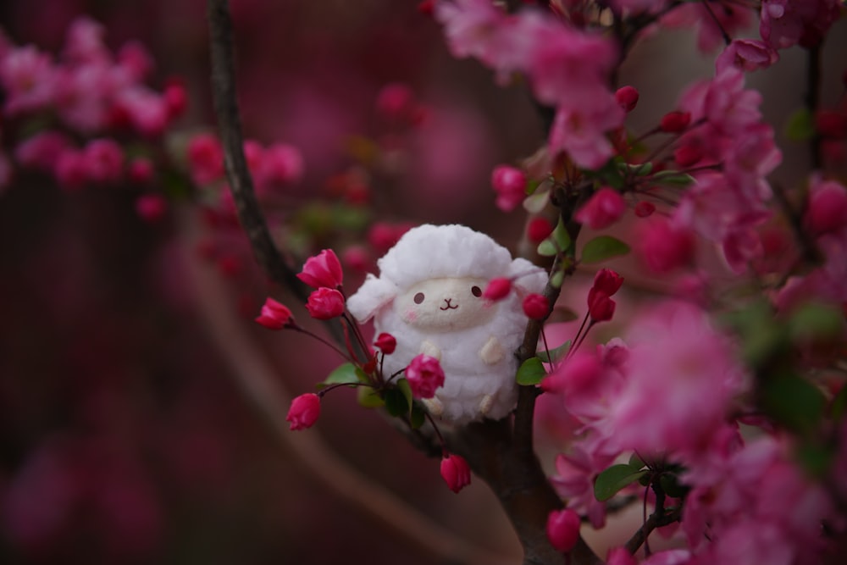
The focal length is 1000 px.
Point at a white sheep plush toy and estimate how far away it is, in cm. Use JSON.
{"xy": [452, 316], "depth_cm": 44.9}
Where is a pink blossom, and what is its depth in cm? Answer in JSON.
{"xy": [673, 382], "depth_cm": 34.4}
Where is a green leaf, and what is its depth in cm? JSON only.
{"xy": [793, 402], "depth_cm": 33.7}
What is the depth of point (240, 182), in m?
0.510
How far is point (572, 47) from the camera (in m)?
0.354
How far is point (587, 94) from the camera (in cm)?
36.9
